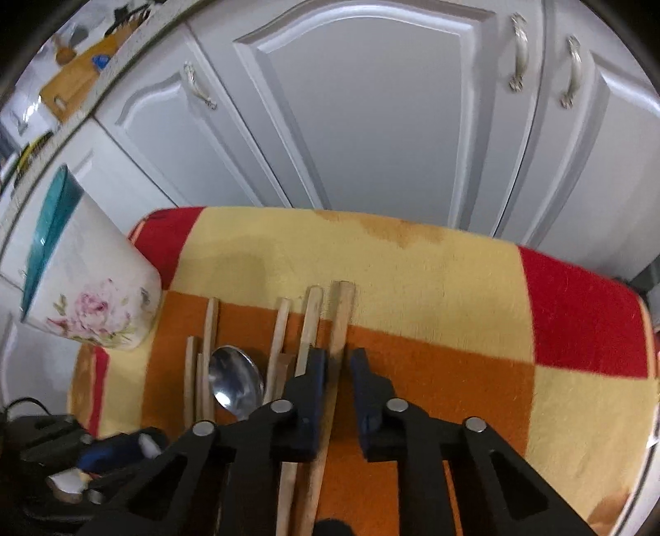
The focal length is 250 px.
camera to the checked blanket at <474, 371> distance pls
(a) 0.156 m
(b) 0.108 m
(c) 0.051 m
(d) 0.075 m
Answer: (b) 0.108 m
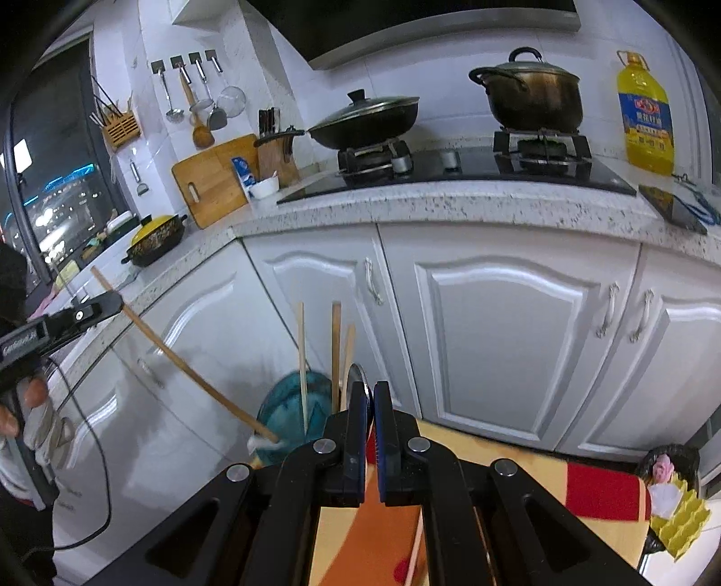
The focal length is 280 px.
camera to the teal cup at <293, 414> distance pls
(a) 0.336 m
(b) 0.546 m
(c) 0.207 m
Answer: (a) 0.336 m
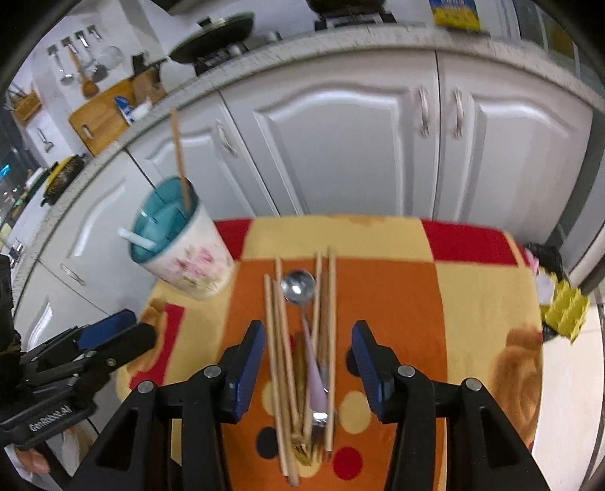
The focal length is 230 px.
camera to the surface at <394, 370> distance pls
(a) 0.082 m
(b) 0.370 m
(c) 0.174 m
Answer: (a) 0.082 m
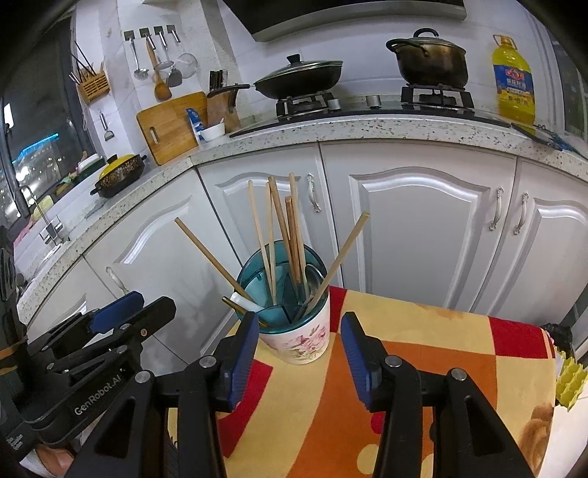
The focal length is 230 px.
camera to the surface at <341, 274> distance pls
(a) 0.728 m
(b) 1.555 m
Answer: (a) 0.728 m
